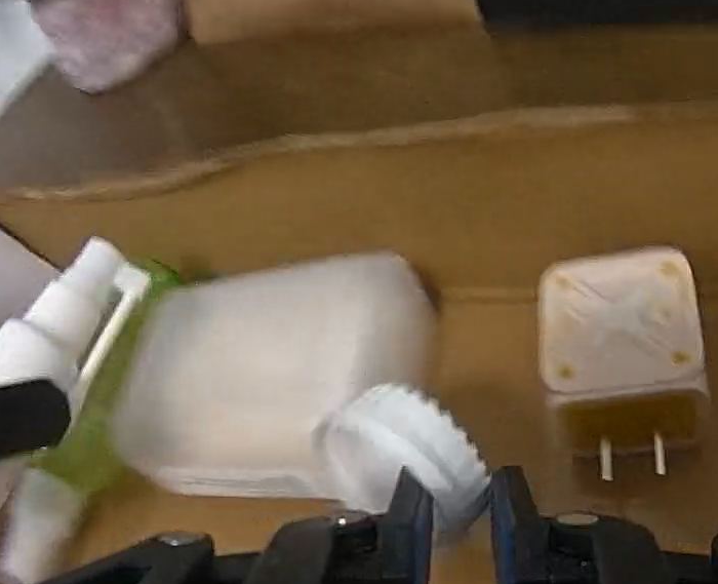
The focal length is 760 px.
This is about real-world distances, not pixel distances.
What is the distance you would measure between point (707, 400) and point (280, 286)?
125mm

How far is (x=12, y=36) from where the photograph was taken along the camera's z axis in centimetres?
67.0

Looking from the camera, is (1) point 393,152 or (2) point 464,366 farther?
(2) point 464,366

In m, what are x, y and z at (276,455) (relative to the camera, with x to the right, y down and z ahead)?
(-0.023, 0.044, 0.204)

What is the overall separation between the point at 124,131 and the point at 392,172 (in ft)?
0.925

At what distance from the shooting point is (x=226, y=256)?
273mm

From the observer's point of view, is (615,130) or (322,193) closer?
(615,130)

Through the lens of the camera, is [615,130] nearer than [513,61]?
Yes

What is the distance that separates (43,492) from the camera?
0.235 m

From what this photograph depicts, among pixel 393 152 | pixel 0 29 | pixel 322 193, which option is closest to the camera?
pixel 393 152

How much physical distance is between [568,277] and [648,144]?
4.1 cm

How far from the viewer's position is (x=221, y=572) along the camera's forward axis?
9.0cm

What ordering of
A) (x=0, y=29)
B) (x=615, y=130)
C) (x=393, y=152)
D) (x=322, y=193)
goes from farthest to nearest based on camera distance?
(x=0, y=29)
(x=322, y=193)
(x=393, y=152)
(x=615, y=130)

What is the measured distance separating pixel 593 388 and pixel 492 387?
0.051 metres

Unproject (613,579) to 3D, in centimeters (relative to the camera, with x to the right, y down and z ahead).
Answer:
(2.8, 3.3, 7.9)

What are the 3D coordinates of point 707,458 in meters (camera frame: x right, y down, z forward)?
(0.090, 0.044, 0.181)

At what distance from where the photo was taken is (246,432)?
0.683 ft

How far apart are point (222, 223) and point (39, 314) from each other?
7.3cm

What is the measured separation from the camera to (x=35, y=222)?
0.297 m

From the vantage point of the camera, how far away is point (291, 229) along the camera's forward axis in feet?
0.816

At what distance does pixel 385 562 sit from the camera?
3.74 inches

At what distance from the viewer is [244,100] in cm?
40.4

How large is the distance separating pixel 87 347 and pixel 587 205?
5.85 inches
